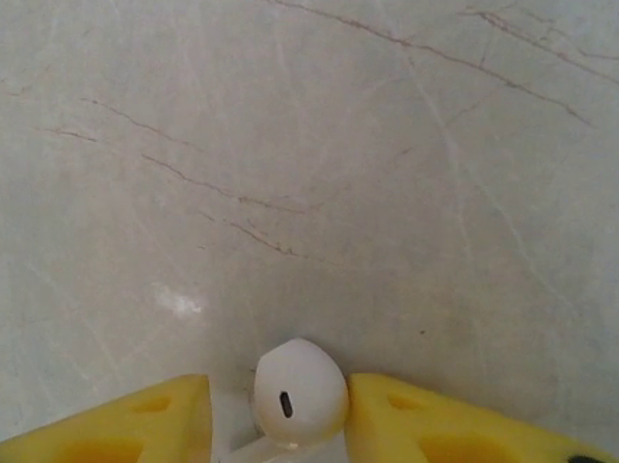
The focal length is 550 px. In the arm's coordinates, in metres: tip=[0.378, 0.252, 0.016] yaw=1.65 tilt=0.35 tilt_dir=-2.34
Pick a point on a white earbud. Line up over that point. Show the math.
White earbud: at (299, 403)
Going straight down, the gripper lands at: (278, 403)
Error right in the image ≈ 0.004 m
Error up in the image ≈ 0.005 m
Image right, in the arm's axes = (cos(yaw), sin(yaw)) = (cos(1.65), sin(1.65)) = (-0.079, 0.997)
Image up, in the arm's axes = (-sin(yaw), cos(yaw)) = (-0.997, -0.079)
Move = error right × image right + error up × image up = 0.004 × (-0.079, 0.997) + 0.005 × (-0.997, -0.079) = (-0.005, 0.004) m
Goal = tip + move = (0.378, 0.252) + (-0.005, 0.004) = (0.373, 0.256) m
Distance to move = √((-0.005)² + 0.004²) = 0.006 m
Already lined up (within 0.02 m)? 0.006 < 0.02, so yes
